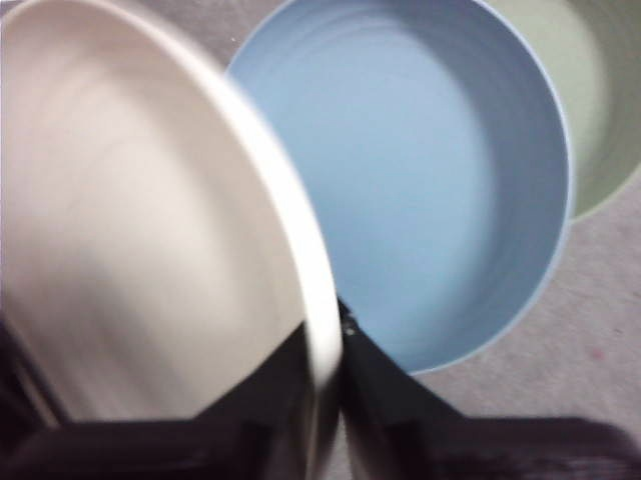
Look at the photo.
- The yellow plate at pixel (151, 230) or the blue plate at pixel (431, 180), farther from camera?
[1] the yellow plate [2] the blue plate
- [2]
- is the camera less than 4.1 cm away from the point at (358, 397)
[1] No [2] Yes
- [1]
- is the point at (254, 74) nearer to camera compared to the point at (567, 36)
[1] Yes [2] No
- [1]
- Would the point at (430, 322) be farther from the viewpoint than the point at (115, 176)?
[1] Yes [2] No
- [1]
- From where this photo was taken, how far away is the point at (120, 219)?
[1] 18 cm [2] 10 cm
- [1]
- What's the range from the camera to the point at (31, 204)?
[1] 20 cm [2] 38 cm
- [1]
